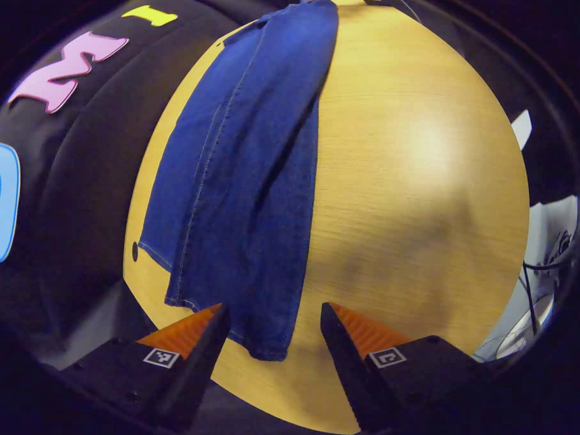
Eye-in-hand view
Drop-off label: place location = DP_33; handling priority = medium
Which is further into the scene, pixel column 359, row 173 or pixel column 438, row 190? pixel column 359, row 173
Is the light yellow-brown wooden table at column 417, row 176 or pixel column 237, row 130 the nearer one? the light yellow-brown wooden table at column 417, row 176
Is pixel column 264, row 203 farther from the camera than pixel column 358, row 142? yes
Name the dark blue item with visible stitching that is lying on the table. It is a pair of denim jeans.
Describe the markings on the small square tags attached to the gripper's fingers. They have black and white blocky patterns, like fiducial markers.
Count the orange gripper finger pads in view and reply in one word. Two
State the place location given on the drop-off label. DP_33
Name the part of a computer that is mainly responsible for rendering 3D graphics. The GPU (graphics card)
